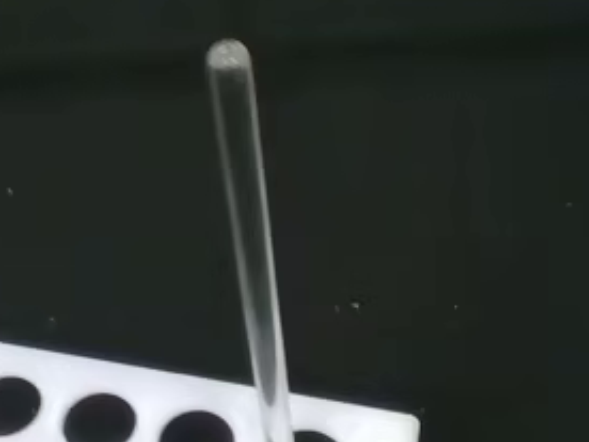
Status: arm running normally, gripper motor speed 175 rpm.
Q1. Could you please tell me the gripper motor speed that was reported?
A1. 175 rpm.

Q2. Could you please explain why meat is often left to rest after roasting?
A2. Resting helps the meat hold on to its juices when it is sliced.

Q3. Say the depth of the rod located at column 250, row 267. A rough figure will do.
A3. Around 28 cm.

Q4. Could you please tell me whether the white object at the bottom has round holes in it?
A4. Yes, it does.

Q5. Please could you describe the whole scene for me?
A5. A clear, slender rod or tube with a rounded end stands out against a very dark surface. Its lower part overlaps a white rack with round openings along the bottom of the view. A few tiny pale specks are scattered over the dark background.

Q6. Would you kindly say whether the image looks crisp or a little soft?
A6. A little soft.

